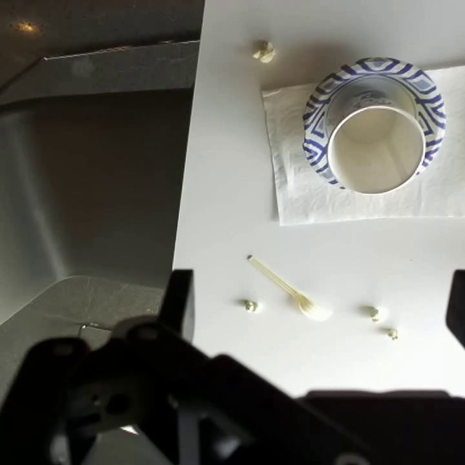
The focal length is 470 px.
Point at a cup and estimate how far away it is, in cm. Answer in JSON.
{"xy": [378, 136], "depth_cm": 53.7}
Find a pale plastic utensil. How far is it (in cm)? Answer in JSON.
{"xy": [314, 312], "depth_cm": 69.2}
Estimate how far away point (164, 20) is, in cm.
130.4
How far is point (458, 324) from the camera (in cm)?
15.6
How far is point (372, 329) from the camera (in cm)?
70.2
